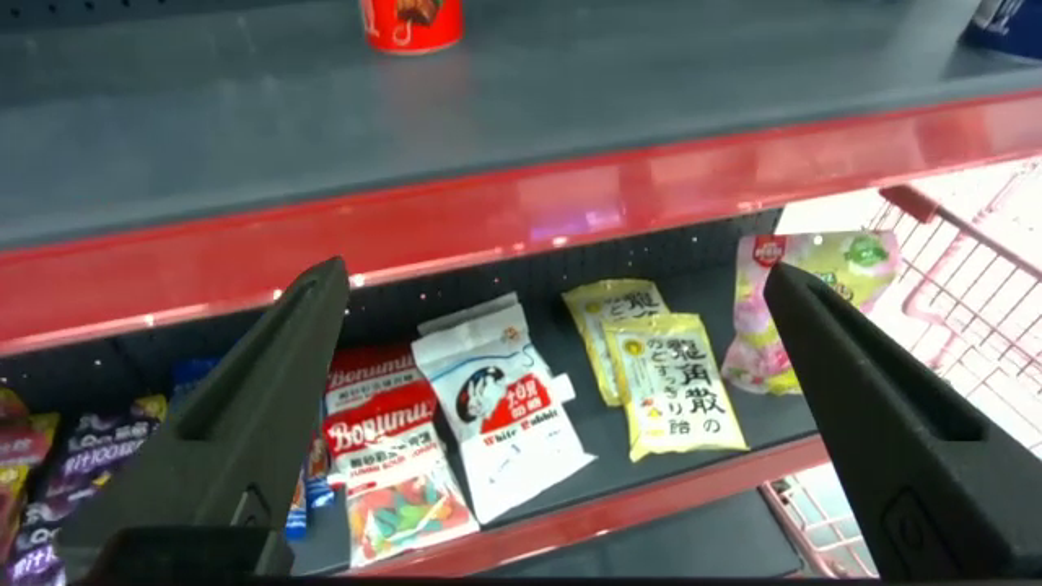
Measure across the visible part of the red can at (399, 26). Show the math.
Physical size ≈ 6.4 cm
Endpoints: (365, 26), (463, 26)
Apparent size = 463 - 365 = 98 px
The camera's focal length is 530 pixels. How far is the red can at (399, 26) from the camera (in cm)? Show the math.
Distance = focal length × physical size / apparent size = 530 × 6.4 / 98 = 34.6 cm
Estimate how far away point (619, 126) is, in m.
0.262
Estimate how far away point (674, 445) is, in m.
0.583
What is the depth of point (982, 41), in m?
0.333
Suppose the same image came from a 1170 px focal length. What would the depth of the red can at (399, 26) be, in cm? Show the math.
Distance = focal length × physical size / apparent size = 1170 × 6.4 / 98 = 76.4 cm
